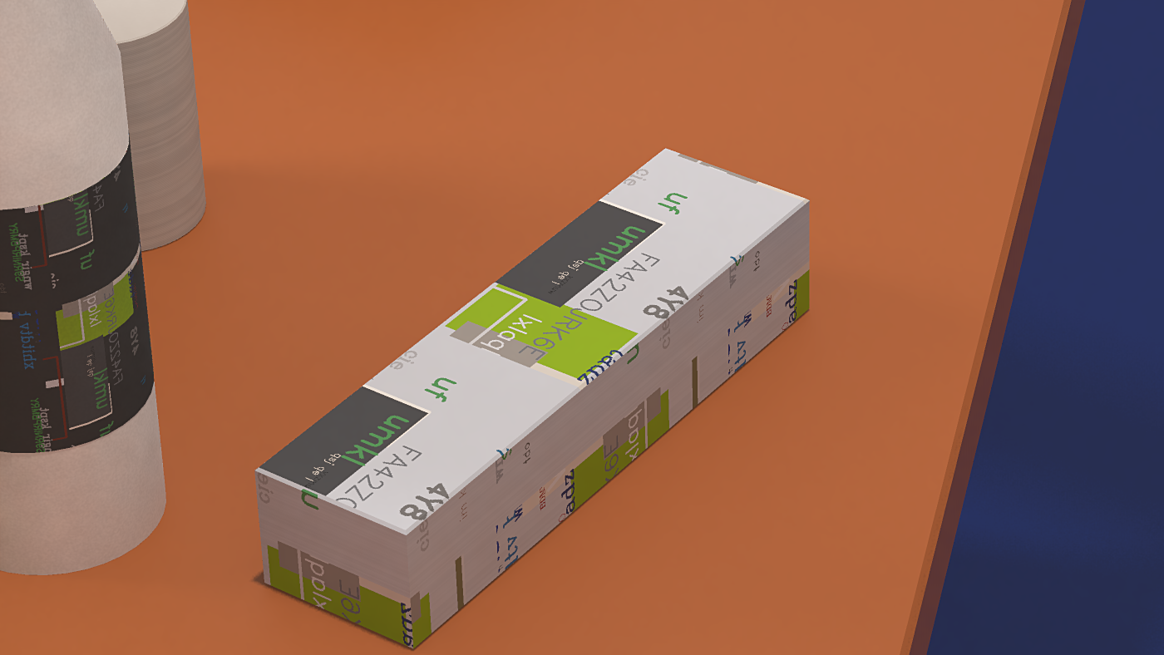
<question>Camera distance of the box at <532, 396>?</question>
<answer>1.13 meters</answer>
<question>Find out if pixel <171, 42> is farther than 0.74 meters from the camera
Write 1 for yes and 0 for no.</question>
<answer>1</answer>
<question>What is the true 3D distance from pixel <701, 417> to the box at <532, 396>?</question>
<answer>0.07 meters</answer>
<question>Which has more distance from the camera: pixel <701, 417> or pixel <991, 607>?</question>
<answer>Pixel <991, 607></answer>
